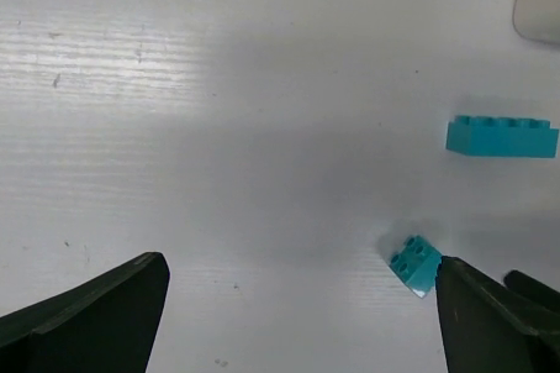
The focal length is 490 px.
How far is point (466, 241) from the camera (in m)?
0.356
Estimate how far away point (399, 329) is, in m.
0.365
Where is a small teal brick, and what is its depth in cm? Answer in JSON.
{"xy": [474, 136], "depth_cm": 30.2}
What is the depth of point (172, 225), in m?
0.312
